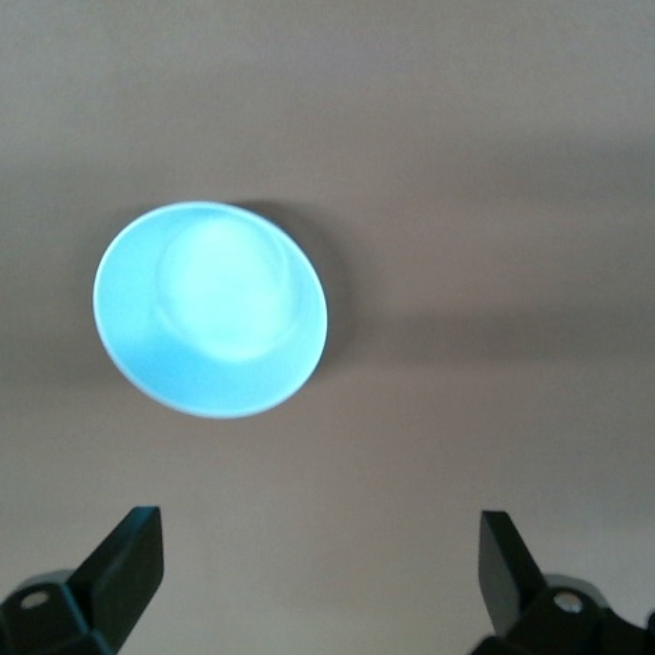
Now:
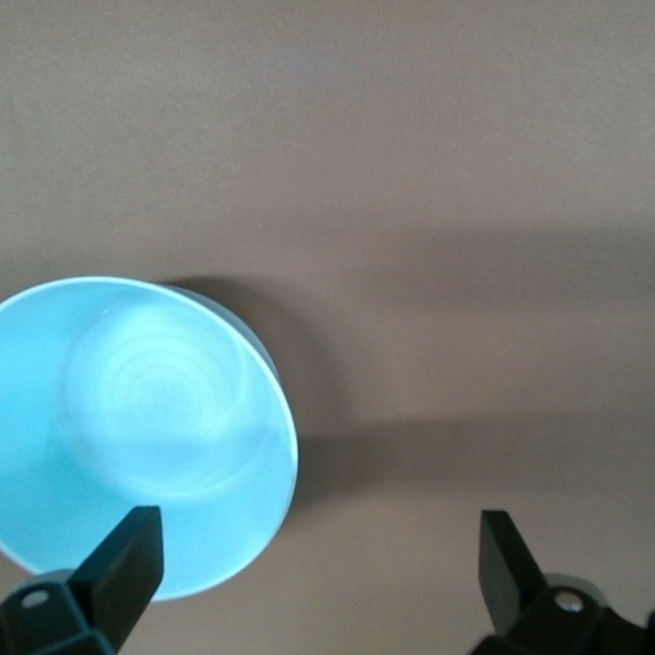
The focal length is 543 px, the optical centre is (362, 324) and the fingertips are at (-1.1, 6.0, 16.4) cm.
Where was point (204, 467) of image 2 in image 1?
[254, 336]
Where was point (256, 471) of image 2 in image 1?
[292, 340]
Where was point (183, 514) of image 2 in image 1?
[237, 370]
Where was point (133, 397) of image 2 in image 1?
[206, 286]
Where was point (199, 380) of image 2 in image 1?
[253, 274]
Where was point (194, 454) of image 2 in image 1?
[247, 326]
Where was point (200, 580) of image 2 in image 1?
[249, 407]
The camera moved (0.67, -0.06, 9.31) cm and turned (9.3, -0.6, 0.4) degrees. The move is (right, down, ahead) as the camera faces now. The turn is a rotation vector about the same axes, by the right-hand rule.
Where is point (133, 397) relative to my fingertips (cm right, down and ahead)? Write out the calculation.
In image 1: (206, 286)
Lens distortion: small
Without the rotation = (206, 286) rotated by (-9.3, 0.6, -0.4) degrees = (212, 375)
Disparity in x = 212 - 133 = 79 px
Pixels from centre = 212 - 362 = -150 px
Depth = (focal length * move right - pixels from centre * move ahead) / disparity = (543 * 0.67 - (-150) * 9.31) / 79 = (363.81 - (-1396.5)) / 79 = 1760.31 / 79 = 22.3 cm
Right of the camera = (x - centre x) * depth / focal length = (133 - 362) * 22.3 / 543 = -9.4 cm
Down from the camera = (y - centre y) * depth / focal length = (397 - 324) * 22.3 / 543 = 3.0 cm
From the fingertips = (right, down, depth) - fingertips = (-9.4, 3.0, 22.3) - (-1.1, 6.0, 16.4) = (-8.3, -3.0, 5.9) cm
Would the fingertips close on that exact spot? no
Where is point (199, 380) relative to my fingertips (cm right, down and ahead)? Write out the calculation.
In image 1: (253, 274)
Lens distortion: small
Without the rotation = (253, 274) rotated by (-9.3, 0.6, -0.4) degrees = (259, 363)
Disparity in x = 259 - 199 = 60 px
Pixels from centre = 259 - 362 = -103 px
Depth = (focal length * move right - pixels from centre * move ahead) / disparity = (543 * 0.67 - (-103) * 9.31) / 60 = (363.81 - (-958.93)) / 60 = 1322.74 / 60 = 22.0 cm
Right of the camera = (x - centre x) * depth / focal length = (199 - 362) * 22.0 / 543 = -6.6 cm
Down from the camera = (y - centre y) * depth / focal length = (380 - 324) * 22.0 / 543 = 2.3 cm
From the fingertips = (right, down, depth) - fingertips = (-6.6, 2.3, 22.0) - (-1.1, 6.0, 16.4) = (-5.5, -3.7, 5.6) cm
Would the fingertips close on that exact spot? no
